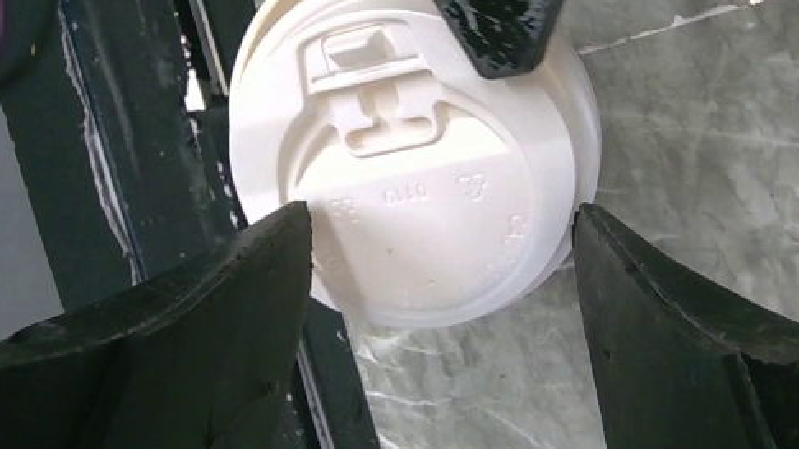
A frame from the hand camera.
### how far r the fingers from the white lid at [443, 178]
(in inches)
The Euclidean distance from the gripper fingertips to the white lid at [443, 178] is 0.4 inches.

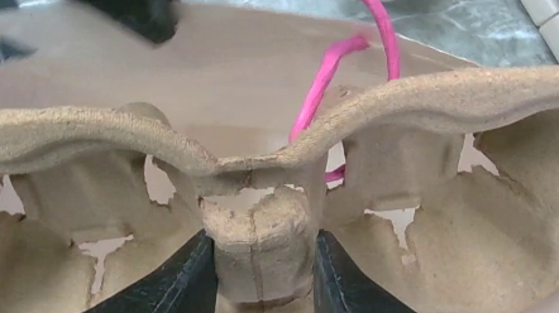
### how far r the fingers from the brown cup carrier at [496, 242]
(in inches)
The Euclidean distance from the gripper fingertips to the brown cup carrier at [496, 242] is 2.8 inches.

